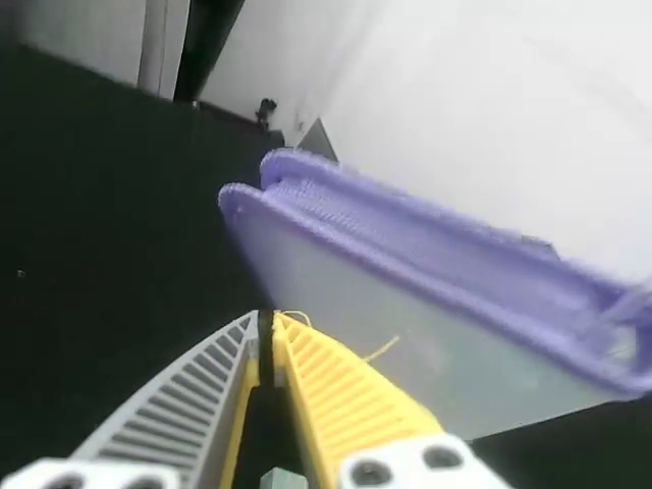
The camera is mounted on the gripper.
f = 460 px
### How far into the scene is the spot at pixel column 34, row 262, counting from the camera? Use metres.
~0.259 metres

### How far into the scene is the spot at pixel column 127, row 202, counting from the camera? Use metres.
~0.327 metres

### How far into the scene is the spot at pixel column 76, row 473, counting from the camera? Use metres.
~0.072 metres

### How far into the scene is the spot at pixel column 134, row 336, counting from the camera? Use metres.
~0.259 metres

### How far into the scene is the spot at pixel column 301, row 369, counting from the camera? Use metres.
~0.111 metres

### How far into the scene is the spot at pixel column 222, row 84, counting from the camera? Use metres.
~1.193 metres

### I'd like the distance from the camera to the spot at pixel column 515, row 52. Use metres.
~0.757 metres

